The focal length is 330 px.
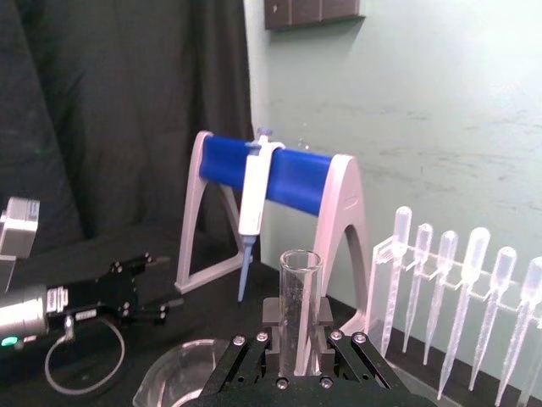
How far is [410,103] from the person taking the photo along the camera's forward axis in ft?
2.197

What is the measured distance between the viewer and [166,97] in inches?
32.16

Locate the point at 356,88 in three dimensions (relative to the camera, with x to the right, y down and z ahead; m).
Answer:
(0.191, -0.258, 0.743)

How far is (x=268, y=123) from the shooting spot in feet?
3.155

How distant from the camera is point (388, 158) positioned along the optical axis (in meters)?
0.739

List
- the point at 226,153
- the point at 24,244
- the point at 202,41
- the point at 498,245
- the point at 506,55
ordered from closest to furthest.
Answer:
1. the point at 24,244
2. the point at 226,153
3. the point at 506,55
4. the point at 498,245
5. the point at 202,41

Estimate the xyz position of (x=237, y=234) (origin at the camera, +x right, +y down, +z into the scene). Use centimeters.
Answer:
(-6.5, 6.0, 66.4)

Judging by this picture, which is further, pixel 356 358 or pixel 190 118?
pixel 190 118

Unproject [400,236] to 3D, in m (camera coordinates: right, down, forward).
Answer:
(0.134, 0.033, 0.342)

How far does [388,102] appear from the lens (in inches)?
27.59

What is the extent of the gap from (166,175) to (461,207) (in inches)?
27.38

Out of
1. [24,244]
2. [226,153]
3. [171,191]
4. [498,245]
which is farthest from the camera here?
[171,191]

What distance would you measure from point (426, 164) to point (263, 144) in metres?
0.426

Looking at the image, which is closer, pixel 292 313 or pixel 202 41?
pixel 292 313

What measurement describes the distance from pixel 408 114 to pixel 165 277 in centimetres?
58.3

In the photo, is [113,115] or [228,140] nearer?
[228,140]

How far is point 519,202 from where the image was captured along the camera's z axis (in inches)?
23.21

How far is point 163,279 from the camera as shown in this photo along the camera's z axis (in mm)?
636

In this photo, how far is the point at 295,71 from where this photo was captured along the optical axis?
840 millimetres

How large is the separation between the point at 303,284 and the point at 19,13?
757mm

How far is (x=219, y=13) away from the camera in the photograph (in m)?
0.811

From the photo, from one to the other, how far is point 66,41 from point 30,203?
51.3 cm

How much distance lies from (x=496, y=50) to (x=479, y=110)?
0.320ft
